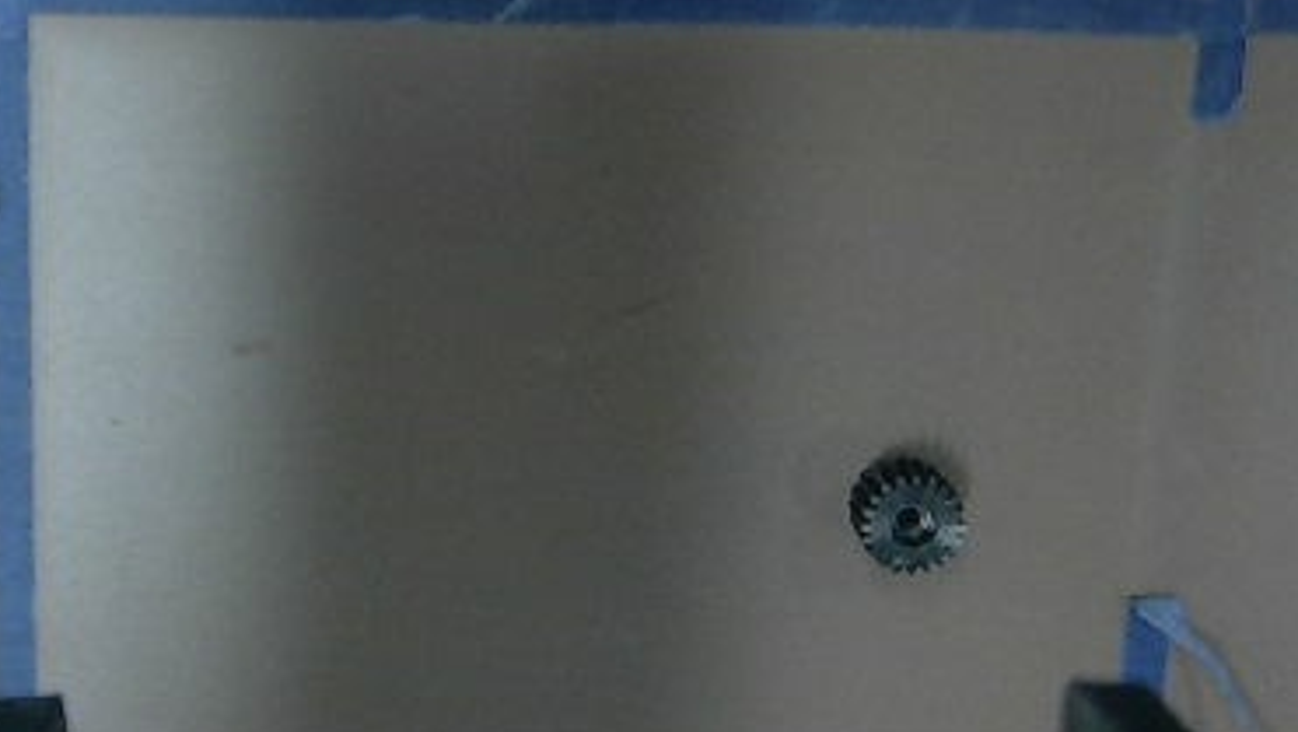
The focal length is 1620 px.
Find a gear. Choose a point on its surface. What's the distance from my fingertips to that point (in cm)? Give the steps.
Where the fingertips would meet: at (554, 725), depth ~ 16.0 cm
Gear: at (904, 506), depth ~ 33.6 cm
Forward = object depth - fingertip depth = 33.6 - 16.0 = 17.6 cm
Right of the fingertips ~ 8.6 cm
Down from the fingertips ~ 1.8 cm
Distance = sqrt(forward**2 + right**2 + down**2) = sqrt(17.6**2 + 8.6**2 + 1.8**2) = 19.7 cm
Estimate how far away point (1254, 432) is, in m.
0.34
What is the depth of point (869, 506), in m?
0.34
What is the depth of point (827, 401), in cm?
33.7
